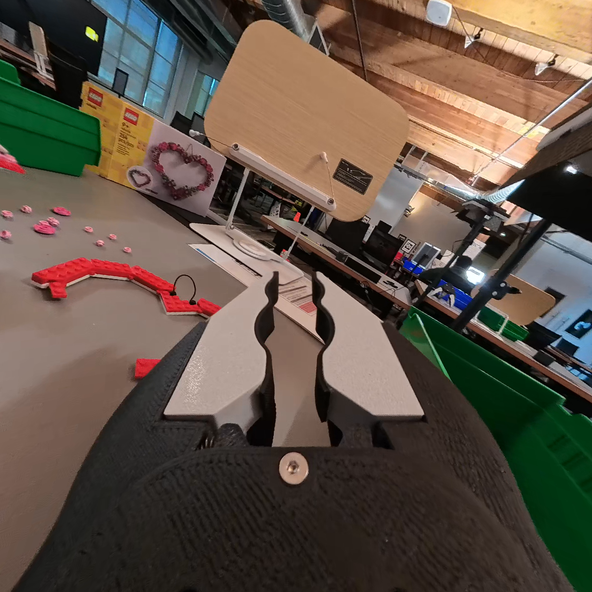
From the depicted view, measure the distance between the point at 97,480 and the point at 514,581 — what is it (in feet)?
0.249

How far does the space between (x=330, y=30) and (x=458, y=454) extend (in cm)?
563.9

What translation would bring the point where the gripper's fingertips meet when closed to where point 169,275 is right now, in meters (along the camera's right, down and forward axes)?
(-0.155, -0.011, 0.151)

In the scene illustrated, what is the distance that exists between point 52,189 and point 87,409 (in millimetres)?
363

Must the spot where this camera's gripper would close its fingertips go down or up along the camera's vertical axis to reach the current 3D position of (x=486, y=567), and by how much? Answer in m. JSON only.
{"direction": "down", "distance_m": 0.056}

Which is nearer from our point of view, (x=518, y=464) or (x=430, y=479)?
(x=430, y=479)

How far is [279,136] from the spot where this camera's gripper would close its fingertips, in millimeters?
407

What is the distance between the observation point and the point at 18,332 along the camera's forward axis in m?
0.160

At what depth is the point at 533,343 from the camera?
2.297m

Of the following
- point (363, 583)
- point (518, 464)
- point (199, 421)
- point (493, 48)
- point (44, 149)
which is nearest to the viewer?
point (363, 583)

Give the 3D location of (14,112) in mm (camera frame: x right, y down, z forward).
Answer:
(-360, -235, 318)

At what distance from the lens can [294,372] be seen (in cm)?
26.2

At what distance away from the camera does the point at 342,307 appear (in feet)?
0.338

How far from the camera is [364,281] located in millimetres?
1593

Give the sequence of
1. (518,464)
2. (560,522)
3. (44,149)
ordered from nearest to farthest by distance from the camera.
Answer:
(560,522) → (518,464) → (44,149)

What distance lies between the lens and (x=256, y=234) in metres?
3.996

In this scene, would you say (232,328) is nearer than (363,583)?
No

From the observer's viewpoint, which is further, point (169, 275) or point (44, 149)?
point (44, 149)

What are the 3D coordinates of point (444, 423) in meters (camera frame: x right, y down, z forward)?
(0.037, 0.032, 0.062)

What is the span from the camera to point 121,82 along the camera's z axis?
11.353 ft

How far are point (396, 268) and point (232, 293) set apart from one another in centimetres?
357.9

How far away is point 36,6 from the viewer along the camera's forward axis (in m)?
3.530

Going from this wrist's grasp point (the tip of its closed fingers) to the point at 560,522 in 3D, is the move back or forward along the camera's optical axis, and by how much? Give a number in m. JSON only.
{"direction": "forward", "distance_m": 0.081}

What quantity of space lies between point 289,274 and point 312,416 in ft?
1.118

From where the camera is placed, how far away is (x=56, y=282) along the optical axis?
0.644 ft

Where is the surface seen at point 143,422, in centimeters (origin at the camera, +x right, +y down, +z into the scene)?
(-3.8, 3.2, 6.2)

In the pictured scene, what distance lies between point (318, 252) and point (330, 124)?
1.215 meters
